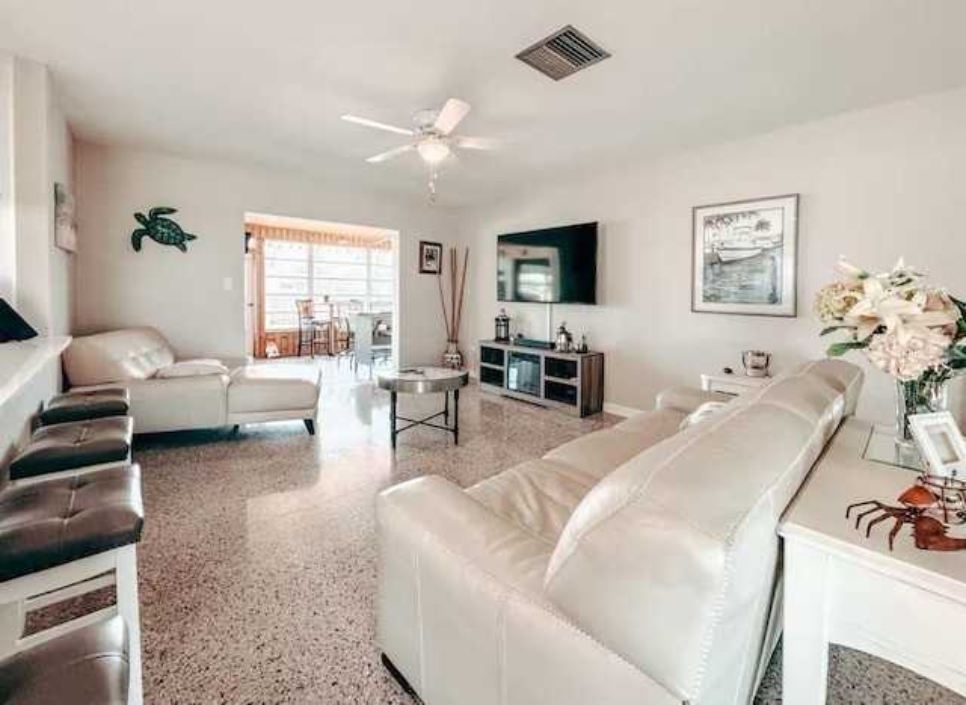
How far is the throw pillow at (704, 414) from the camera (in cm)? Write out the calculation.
Endpoints: (680, 426), (725, 403)
True span ~ 21.2 cm
Apparent span = sqrt((725 - 680)**2 + (426 - 403)**2) = 51 px
Focal length ~ 480 px
Depth = focal length * true span / apparent span = 480 * 21.2 / 51 = 199.5 cm
